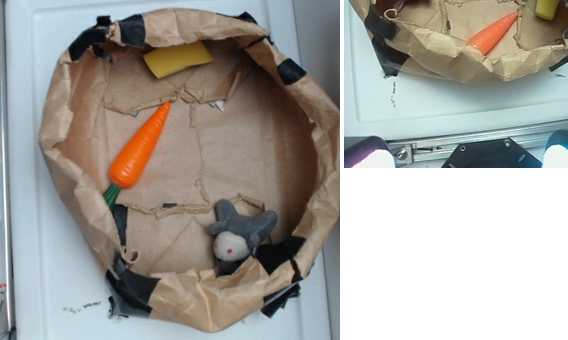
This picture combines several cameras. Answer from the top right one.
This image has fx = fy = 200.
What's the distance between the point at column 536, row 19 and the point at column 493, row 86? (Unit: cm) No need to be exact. It comes to 12 cm.
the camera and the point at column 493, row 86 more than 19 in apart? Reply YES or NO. NO.
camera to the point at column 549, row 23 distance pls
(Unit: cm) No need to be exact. Roughly 28 cm from the viewpoint.
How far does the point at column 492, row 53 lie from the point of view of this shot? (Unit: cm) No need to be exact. Around 29 cm.
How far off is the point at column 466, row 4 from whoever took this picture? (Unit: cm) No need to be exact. 30 cm from the camera.
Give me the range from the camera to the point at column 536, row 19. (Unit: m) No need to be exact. About 0.29 m from the camera.
